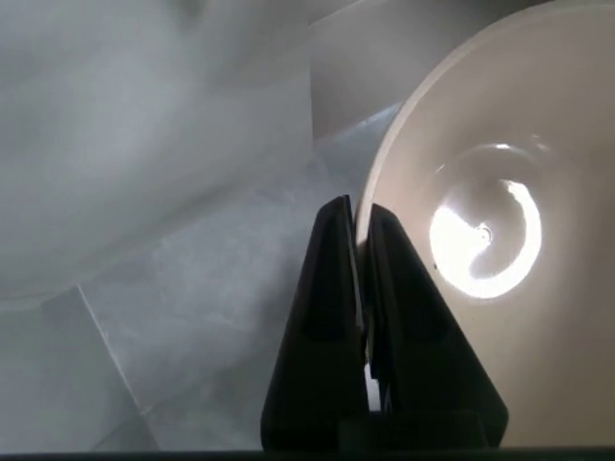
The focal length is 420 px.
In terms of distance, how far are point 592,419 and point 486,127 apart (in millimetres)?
117

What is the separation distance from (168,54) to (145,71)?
0.016m

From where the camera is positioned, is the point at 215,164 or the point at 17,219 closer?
the point at 17,219

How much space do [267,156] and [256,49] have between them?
0.770 feet

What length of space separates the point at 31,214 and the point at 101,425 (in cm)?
41.2

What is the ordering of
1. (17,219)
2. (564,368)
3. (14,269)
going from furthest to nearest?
(14,269)
(17,219)
(564,368)

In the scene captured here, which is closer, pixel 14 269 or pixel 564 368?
pixel 564 368

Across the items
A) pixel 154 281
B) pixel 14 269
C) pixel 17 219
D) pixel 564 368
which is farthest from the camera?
pixel 154 281

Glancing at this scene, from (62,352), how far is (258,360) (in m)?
0.291

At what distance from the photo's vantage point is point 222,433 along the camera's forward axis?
722 millimetres

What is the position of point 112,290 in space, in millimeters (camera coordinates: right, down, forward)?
(-327, 100, 716)

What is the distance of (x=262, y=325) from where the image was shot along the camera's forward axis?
0.721 m

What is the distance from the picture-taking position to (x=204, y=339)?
2.357 feet

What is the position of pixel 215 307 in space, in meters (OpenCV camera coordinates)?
(-0.155, 0.132, 0.719)

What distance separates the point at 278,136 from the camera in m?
0.440

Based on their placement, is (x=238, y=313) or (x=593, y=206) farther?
(x=238, y=313)

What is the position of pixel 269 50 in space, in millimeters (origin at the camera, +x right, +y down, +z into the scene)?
(-24, -115, 271)

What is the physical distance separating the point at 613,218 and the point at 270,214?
585 mm

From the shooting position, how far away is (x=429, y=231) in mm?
175

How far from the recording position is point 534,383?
163 millimetres

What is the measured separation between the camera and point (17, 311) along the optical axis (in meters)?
0.559

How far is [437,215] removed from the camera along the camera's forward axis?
0.174 metres

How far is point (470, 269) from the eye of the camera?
0.581 feet
